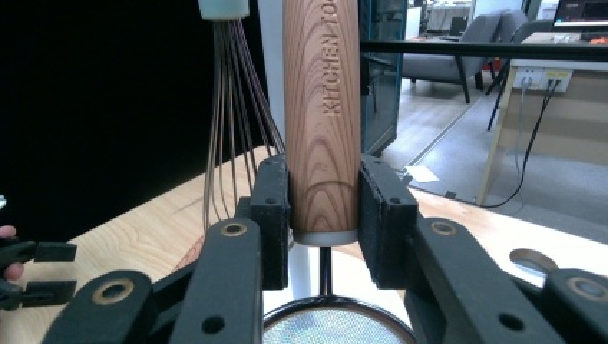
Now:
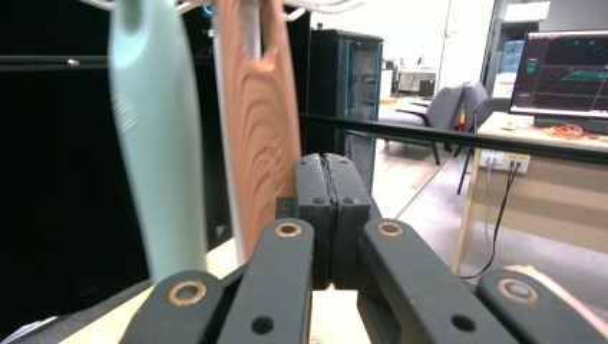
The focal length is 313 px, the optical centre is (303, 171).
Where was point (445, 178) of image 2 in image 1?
[474, 115]
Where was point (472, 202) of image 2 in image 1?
[502, 129]
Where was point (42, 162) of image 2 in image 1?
[75, 89]
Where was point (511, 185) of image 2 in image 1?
[546, 106]
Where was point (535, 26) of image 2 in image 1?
out of view
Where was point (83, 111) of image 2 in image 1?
[107, 37]
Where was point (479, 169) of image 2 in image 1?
[512, 92]
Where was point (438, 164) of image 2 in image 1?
[467, 102]
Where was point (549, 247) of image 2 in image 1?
[584, 178]
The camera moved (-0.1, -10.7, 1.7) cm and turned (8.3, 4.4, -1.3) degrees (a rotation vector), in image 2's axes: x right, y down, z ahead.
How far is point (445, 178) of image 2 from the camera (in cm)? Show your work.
In image 1: (474, 115)
Lens distortion: small
Corrected for the turn = (474, 115) rotated by (-8.3, -4.4, 1.3) degrees = (443, 166)
Disparity in y = 166 − 178 = -12 px
Pixels from centre = 166 − 171 = -5 px
Depth = (focal length × move down − pixels from centre × move ahead) ÷ disparity = (313 × (-10.7) − (-5) × 1.7) ÷ (-12) = (-3349.1 − (-8.5)) ÷ (-12) = -3340.6 ÷ (-12) = 278.4 cm
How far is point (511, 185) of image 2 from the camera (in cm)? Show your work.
In image 1: (546, 106)
Lens distortion: small
Corrected for the turn = (546, 106) rotated by (-8.3, -4.4, 1.3) degrees = (507, 159)
Disparity in y = 159 − 185 = -26 px
Pixels from centre = 159 − 171 = -12 px
Depth = (focal length × move down − pixels from centre × move ahead) ÷ disparity = (313 × (-10.7) − (-12) × 1.7) ÷ (-26) = (-3349.1 − (-20.4)) ÷ (-26) = -3328.7 ÷ (-26) = 128.0 cm
